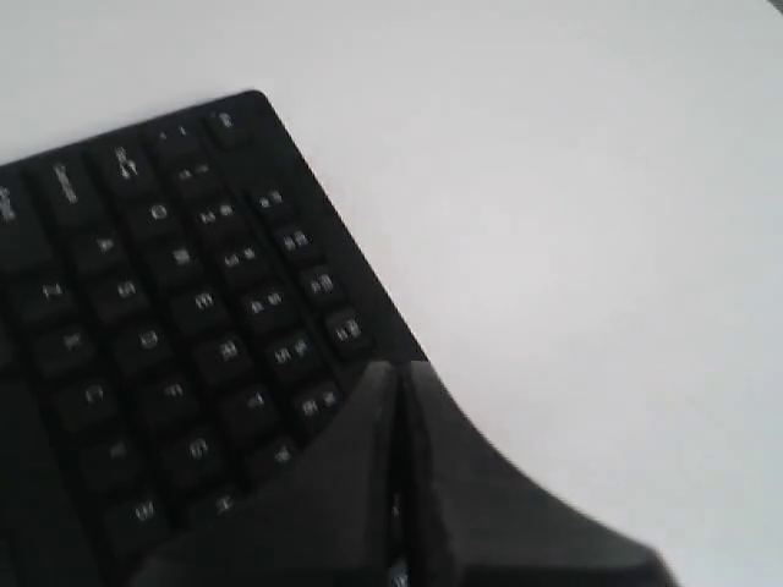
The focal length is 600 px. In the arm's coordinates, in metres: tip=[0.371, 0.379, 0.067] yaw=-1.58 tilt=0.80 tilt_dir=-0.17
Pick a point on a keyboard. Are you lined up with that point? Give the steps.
Keyboard: at (197, 312)
Where the gripper would land if lowered straight down: (345, 479)
Error right in the image ≈ -0.050 m
Error up in the image ≈ 0.046 m
Image right, in the arm's axes = (cos(yaw), sin(yaw)) = (cos(-1.58), sin(-1.58)) = (-0.009, -1.000)
Image up, in the arm's axes = (-sin(yaw), cos(yaw)) = (1.000, -0.009)
Move = error right * image right + error up * image up = -0.050 * (-0.009, -1.000) + 0.046 * (1.000, -0.009) = (0.046, 0.050) m
Goal = tip + move = (0.371, 0.379) + (0.046, 0.050) = (0.417, 0.429) m
Distance to move = sqrt(0.046^2 + 0.050^2) = 0.068 m
Lined up (within 0.02 m)? 0.068 >= 0.02, so no
